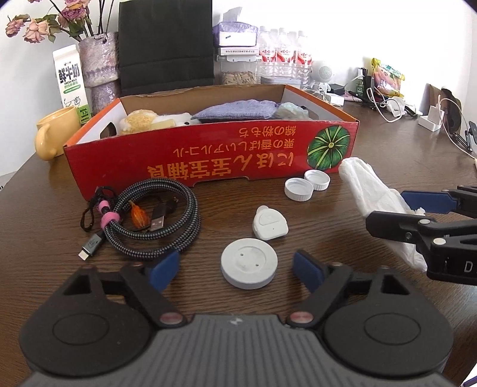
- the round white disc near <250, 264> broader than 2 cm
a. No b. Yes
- b. Yes
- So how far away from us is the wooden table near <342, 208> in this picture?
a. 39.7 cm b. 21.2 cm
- b. 21.2 cm
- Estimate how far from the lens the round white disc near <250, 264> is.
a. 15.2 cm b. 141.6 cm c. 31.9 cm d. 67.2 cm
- a. 15.2 cm
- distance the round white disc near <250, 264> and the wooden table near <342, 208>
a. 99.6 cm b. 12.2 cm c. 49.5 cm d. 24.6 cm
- b. 12.2 cm
